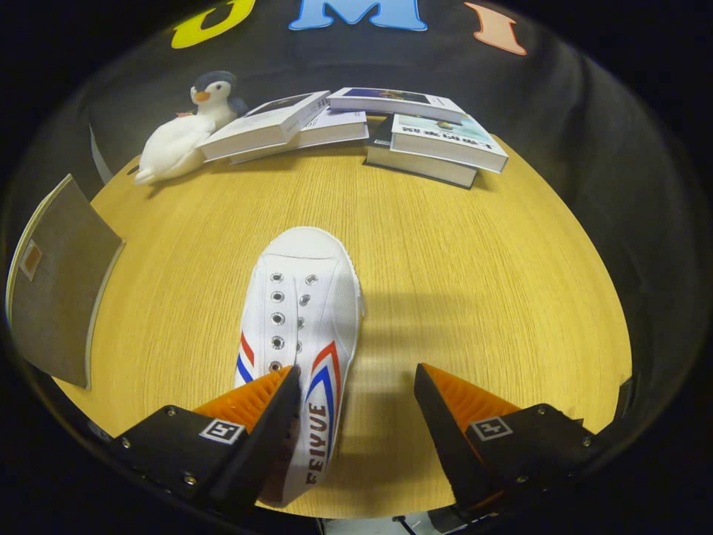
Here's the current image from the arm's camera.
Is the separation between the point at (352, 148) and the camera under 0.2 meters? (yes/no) no
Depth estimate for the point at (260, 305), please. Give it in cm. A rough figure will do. I'd estimate 16 centimeters.
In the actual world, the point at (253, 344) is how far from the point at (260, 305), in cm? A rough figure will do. ~3 centimeters
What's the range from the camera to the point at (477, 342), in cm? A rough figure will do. 18 centimeters.
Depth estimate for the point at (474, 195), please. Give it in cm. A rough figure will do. I'd estimate 29 centimeters.
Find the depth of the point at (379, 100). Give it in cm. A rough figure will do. 31 centimeters or so.
